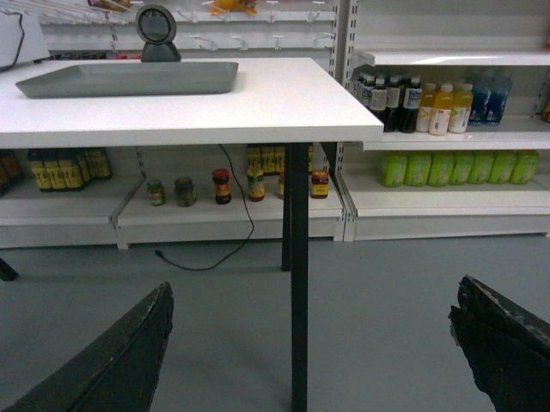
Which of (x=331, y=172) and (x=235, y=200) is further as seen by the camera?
(x=331, y=172)

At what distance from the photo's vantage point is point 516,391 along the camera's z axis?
0.252 ft

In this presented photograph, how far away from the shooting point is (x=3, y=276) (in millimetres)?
1246

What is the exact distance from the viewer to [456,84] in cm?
136.2

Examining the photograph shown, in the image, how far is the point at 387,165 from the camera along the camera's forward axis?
1.503 m

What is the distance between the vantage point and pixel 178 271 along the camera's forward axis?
1313 mm

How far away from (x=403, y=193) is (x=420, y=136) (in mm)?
259

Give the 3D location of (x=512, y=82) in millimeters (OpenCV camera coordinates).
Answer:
(995, -557, 1464)

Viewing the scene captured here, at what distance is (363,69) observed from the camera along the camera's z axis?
4.739 ft

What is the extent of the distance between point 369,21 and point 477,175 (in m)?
0.828

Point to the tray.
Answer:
(130, 79)

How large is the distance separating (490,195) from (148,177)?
5.156ft

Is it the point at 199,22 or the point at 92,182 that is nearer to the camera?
the point at 199,22

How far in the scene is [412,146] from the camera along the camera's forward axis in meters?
1.308

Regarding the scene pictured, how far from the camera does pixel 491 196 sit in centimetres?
147.7

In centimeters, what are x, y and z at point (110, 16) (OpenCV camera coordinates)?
(-65.8, -75.8, 131.9)

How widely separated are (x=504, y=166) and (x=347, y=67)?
32.46 inches

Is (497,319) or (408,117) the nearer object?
(497,319)
